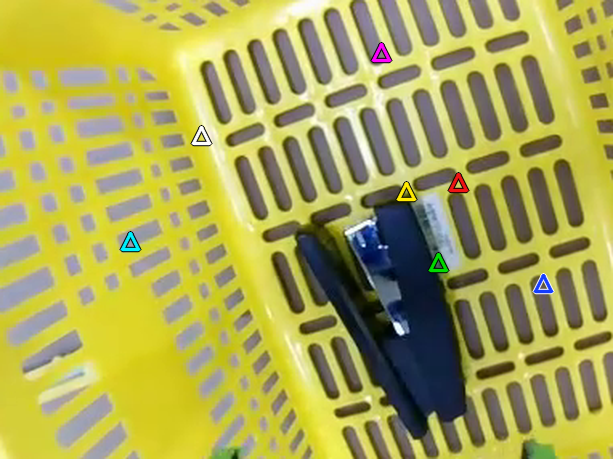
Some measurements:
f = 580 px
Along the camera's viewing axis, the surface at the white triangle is 30.1 cm out.
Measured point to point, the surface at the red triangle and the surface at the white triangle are 13.3 cm apart.
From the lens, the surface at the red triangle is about 27.9 cm away.
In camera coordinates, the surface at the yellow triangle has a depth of 28.5 cm.
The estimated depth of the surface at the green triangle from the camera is 28.7 cm.
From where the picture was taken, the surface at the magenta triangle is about 27.7 cm away.
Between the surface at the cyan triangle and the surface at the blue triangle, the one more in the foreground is the surface at the cyan triangle.
